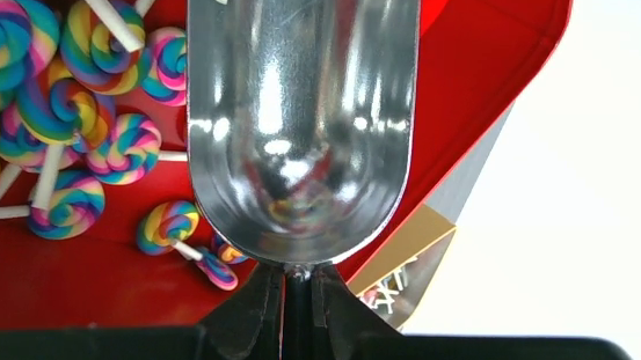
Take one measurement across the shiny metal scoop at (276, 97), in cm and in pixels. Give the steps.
True span: about 5.9 cm
Edges: (189, 97), (414, 97)
Apparent span = 414 - 189 = 225 px
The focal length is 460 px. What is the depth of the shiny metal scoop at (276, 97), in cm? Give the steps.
Distance = focal length * true span / apparent span = 460 * 5.9 / 225 = 12.1 cm
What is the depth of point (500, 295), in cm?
52.9
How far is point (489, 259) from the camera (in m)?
0.524
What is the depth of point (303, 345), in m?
0.105
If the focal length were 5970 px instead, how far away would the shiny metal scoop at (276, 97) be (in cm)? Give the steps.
Distance = focal length * true span / apparent span = 5970 * 5.9 / 225 = 156.5 cm
